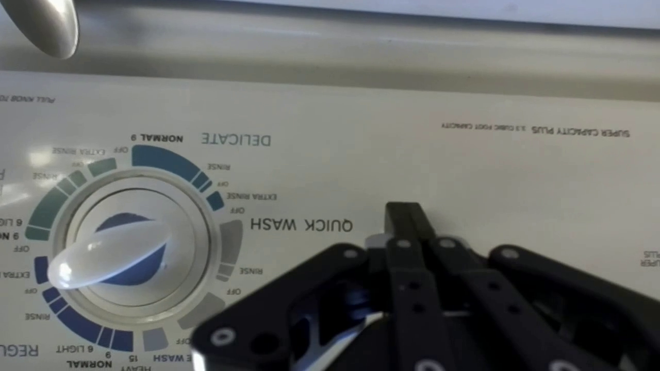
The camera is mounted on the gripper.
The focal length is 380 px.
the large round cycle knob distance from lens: 14.1 centimetres
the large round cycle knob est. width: 6.4 centimetres
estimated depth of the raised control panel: 18.4 centimetres
